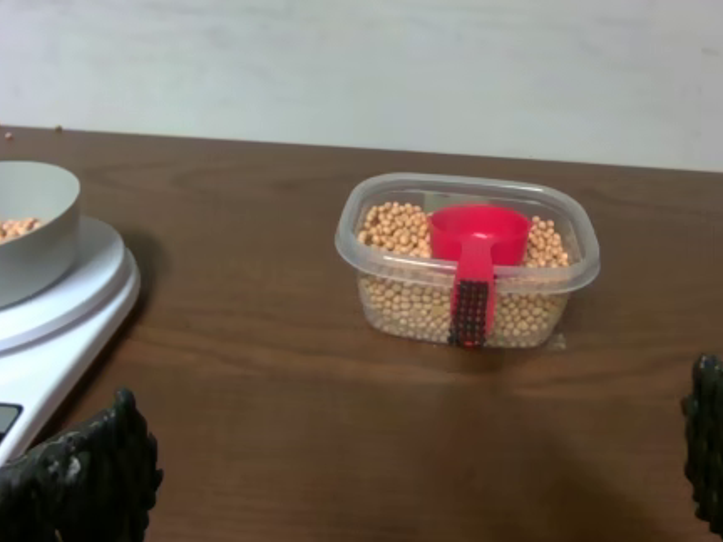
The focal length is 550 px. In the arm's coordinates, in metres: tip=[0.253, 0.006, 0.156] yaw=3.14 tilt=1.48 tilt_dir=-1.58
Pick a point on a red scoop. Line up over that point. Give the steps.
Red scoop: at (464, 221)
Spot straight below the gripper: below the image
Gap right in the image ≈ 0.046 m
Gap up in the image ≈ 0.256 m
Image right, in the arm's axes = (cos(yaw), sin(yaw)) = (cos(3.14), sin(3.14)) = (-1.000, 0.002)
Image up, in the arm's axes = (-sin(yaw), cos(yaw)) = (-0.002, -1.000)
Move = gap right × image right + gap up × image up = 0.046 × (-1.000, 0.002) + 0.256 × (-0.002, -1.000) = (-0.047, -0.256) m
New position = tip + move = (0.253, 0.006) + (-0.047, -0.256) = (0.206, -0.250) m
Distance to move = √((-0.047)² + (-0.256)²) = 0.260 m
Lined up before the move (within 0.02 m)? 0.260 ≥ 0.02, so no
